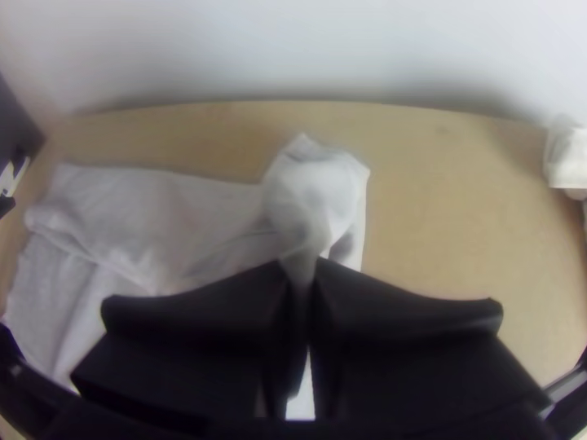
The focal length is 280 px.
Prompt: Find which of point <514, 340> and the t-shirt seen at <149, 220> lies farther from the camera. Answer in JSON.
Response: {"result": "t-shirt seen at <149, 220>"}

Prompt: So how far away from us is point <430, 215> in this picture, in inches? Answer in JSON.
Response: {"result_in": 9.0}

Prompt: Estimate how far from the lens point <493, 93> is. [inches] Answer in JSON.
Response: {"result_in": 13.4}

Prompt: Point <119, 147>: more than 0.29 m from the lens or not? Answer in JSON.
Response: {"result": true}

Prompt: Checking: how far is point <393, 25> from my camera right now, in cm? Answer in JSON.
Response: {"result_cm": 31.0}

